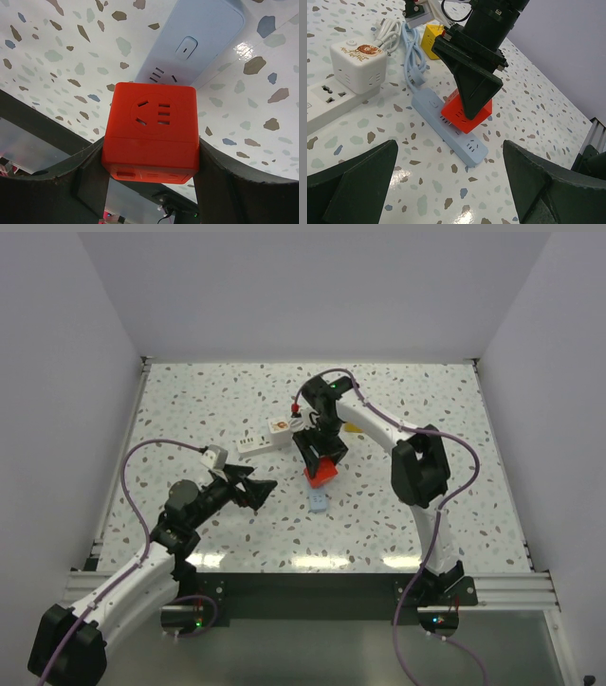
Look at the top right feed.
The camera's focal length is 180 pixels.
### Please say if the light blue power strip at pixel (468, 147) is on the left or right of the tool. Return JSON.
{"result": "right"}

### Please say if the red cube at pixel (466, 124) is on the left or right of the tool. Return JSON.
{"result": "right"}

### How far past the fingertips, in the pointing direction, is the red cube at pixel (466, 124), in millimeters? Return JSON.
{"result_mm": 103}

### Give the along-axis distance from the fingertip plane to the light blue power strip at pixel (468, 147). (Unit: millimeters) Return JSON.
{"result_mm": 90}

